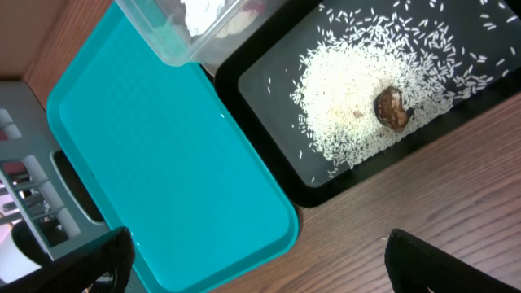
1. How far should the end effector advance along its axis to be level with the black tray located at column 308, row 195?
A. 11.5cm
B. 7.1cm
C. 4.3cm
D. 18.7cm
D
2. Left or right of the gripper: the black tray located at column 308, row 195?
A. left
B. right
B
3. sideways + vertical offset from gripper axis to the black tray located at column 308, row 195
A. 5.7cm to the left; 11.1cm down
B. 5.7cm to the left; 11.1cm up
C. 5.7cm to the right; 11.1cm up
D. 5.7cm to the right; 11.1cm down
D
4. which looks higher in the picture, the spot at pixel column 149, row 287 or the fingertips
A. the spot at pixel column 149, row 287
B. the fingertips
B
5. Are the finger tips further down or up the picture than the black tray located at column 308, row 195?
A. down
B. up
A
